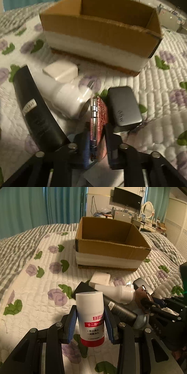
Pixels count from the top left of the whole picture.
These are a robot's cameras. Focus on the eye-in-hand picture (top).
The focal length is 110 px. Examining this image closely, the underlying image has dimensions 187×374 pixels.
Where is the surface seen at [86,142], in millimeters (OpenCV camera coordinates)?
(-6, 41, 82)

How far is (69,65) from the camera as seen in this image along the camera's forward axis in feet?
0.611

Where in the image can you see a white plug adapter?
(104, 180)

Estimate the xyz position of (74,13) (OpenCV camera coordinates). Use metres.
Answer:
(-0.056, -0.227, 0.238)

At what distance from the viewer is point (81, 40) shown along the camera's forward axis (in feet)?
0.533

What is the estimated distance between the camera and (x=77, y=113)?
12.6cm

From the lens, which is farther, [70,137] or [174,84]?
[174,84]

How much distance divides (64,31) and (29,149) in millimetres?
189

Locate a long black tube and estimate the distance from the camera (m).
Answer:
(37, 108), 0.119 m

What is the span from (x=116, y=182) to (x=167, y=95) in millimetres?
164

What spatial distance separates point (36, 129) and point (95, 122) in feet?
0.240

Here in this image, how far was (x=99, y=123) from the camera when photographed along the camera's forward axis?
0.099m

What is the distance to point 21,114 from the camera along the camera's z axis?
13.2 centimetres

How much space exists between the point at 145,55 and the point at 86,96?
112mm

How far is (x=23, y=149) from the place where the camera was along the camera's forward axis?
10.5 centimetres

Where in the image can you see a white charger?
(61,71)

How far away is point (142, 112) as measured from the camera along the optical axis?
16.5 centimetres

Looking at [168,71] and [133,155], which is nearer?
[133,155]

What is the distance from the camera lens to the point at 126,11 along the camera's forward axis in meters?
0.222

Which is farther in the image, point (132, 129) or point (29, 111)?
point (132, 129)

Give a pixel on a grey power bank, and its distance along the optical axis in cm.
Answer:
(123,108), 14.3 cm

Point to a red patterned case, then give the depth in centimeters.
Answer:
[98,116], 10.0 centimeters
